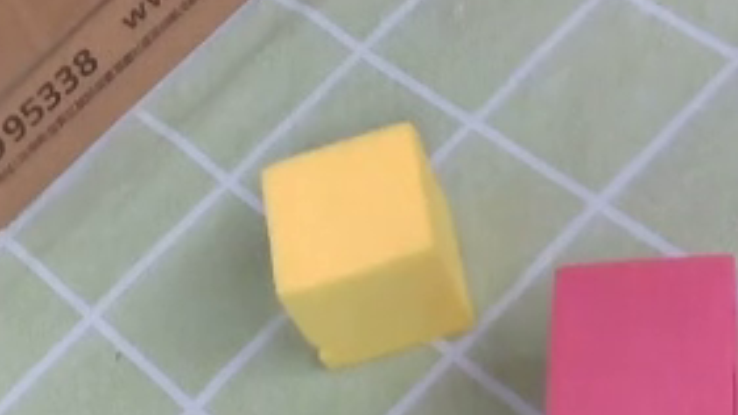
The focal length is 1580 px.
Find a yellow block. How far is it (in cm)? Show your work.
Pixel: (371, 287)
Edge pixels: (331, 146), (392, 350)
Span in pixels = √((392 - 331)² + (350 - 146)²) = 213 px
Actual span ≈ 4.7 cm
Distance from the camera = focal length · actual span / span in pixels = 1580 · 4.7 / 213 = 34.9 cm
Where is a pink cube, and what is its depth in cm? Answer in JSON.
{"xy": [647, 392], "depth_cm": 29.3}
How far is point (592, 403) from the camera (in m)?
0.296
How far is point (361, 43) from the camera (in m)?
0.404
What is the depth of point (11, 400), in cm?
38.5
